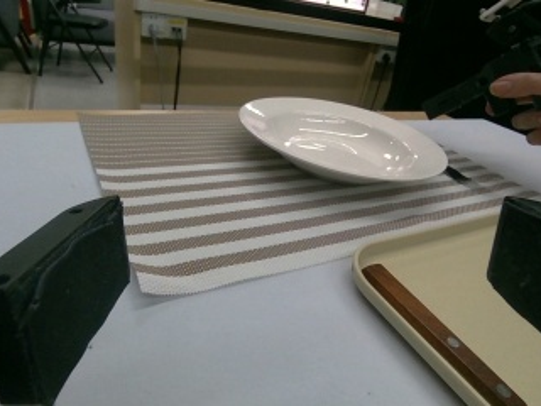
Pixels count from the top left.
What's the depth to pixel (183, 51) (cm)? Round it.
149 centimeters
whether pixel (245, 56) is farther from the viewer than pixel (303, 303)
yes
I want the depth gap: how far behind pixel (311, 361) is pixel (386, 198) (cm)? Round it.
16 centimeters
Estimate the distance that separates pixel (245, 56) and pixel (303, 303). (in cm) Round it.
159 centimeters
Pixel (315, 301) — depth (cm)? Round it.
21 centimeters
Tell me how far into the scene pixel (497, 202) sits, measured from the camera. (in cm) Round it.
38 centimeters
